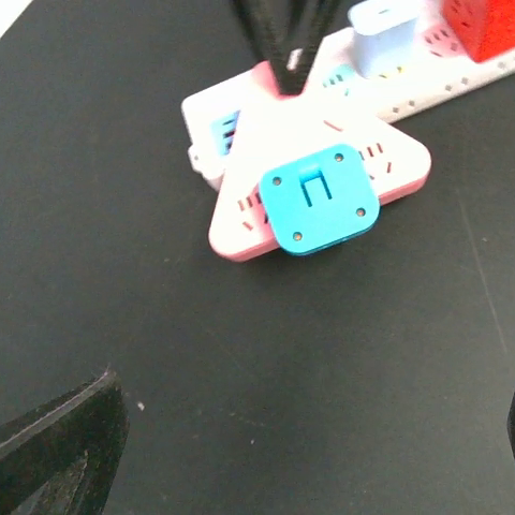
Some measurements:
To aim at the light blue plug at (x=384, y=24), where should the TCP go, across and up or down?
Right by 0.040 metres and up by 0.092 metres.
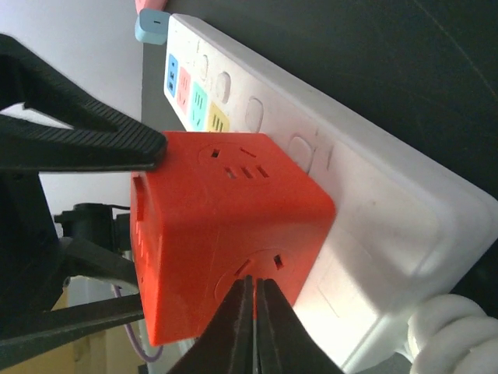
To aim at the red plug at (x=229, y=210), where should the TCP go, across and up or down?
Left by 0.007 metres and up by 0.029 metres.
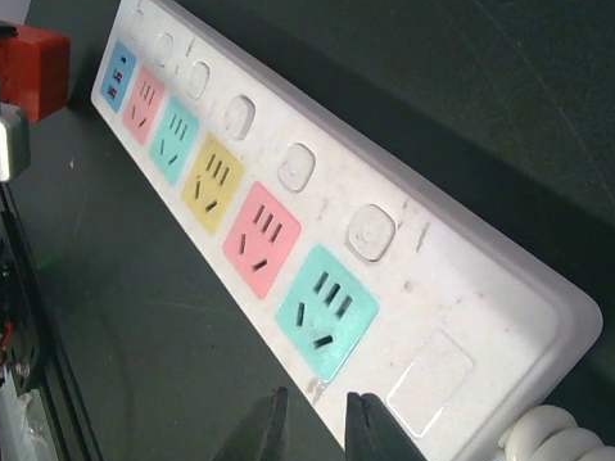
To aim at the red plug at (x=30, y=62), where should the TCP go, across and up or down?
Left by 0.204 metres and up by 0.033 metres.
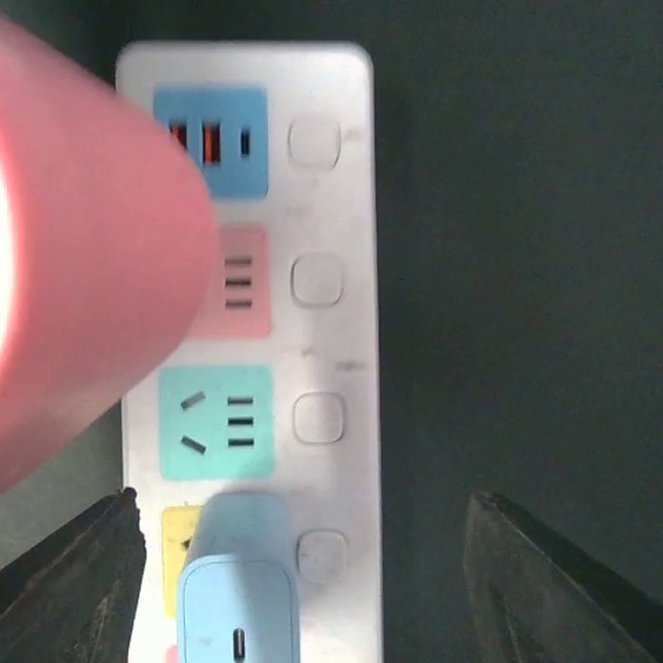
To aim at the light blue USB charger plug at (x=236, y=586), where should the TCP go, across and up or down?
Left by 0.014 metres and down by 0.030 metres.
